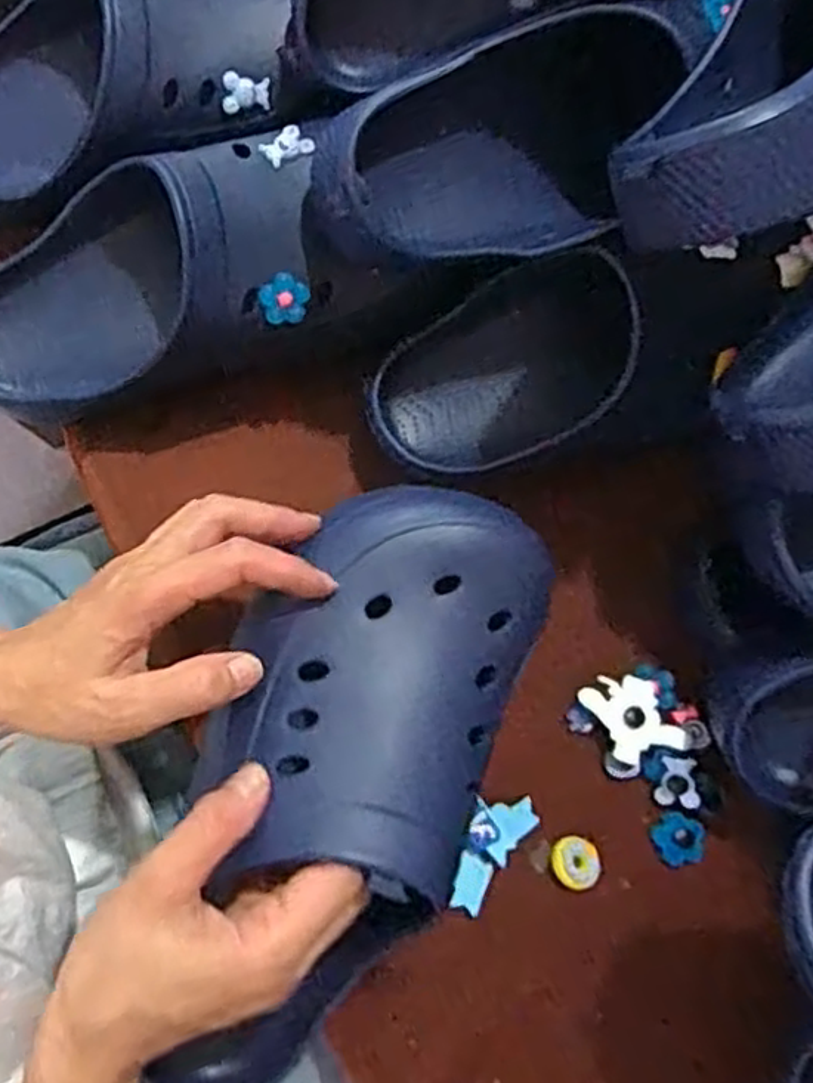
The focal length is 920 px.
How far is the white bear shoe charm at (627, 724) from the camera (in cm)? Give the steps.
Opposite edges: (572, 728), (679, 696)
True size ~ 5.8 cm
Apparent size = sqrt((679 - 572)**2 + (728 - 696)**2) = 112 px
Depth = focal length * true size / apparent size = 920 * 5.8 / 112 = 47.6 cm
